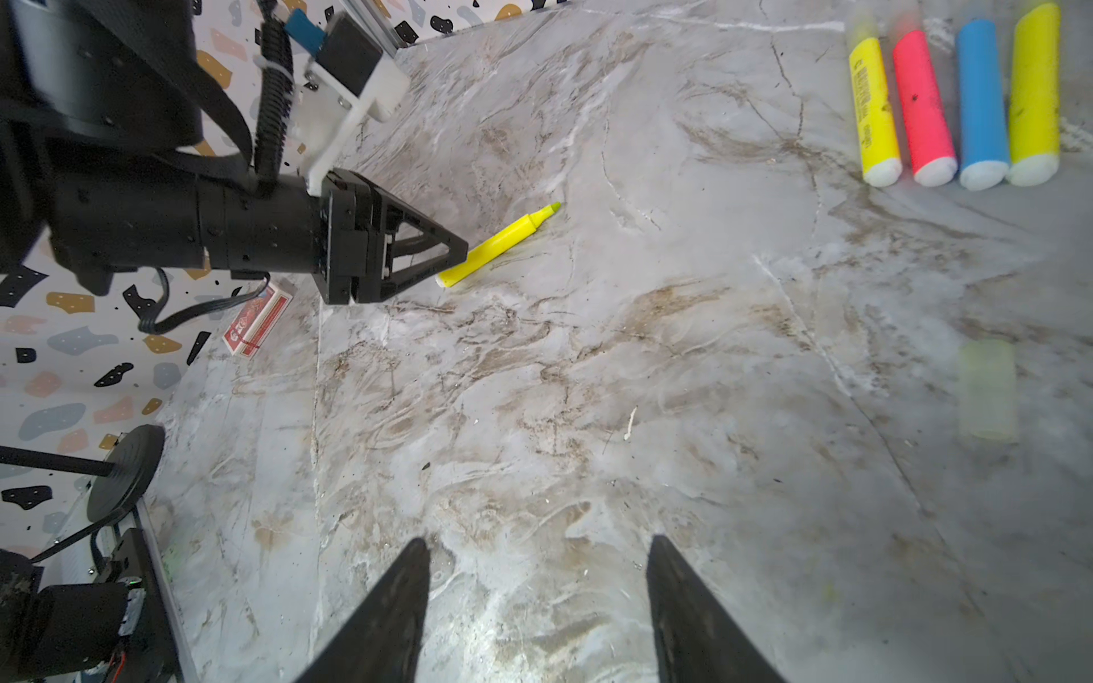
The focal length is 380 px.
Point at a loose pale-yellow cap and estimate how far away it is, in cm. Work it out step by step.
Location: (986, 393)
Edge pixels: (986, 337), (988, 440)
Apparent span = √((988 − 986)² + (440 − 337)²) = 103 px
Physical span ≈ 4.1 cm
Depth = focal length × physical span / apparent span = 380 × 4.1 / 103 = 15.1 cm
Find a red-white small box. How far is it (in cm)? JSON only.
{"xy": [258, 319], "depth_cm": 46.2}
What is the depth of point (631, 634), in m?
0.181
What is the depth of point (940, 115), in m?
0.197
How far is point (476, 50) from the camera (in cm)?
51.5
